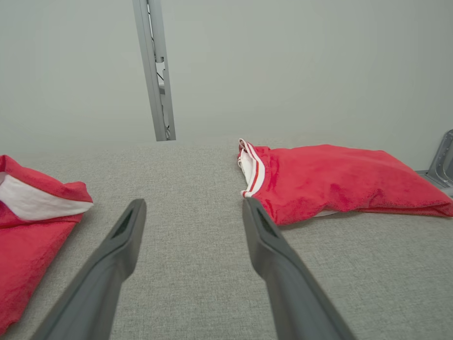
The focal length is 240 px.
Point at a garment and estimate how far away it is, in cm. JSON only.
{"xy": [319, 180], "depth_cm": 27.5}
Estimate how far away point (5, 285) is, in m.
0.182
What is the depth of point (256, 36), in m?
0.672
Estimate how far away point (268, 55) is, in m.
0.695
